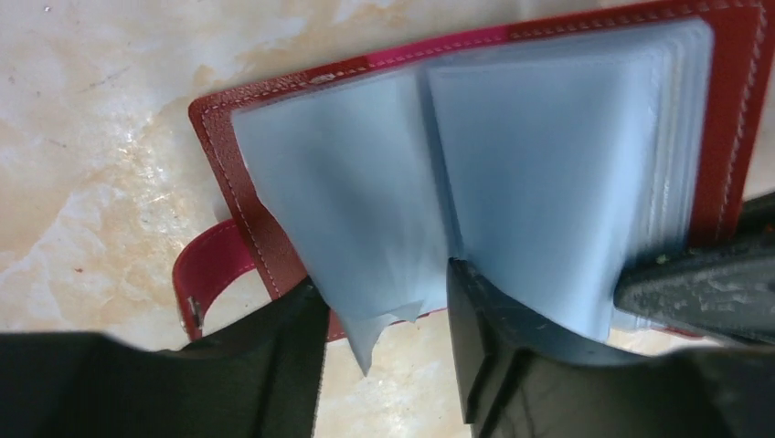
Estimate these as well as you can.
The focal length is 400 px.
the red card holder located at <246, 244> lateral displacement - left 2.1 in
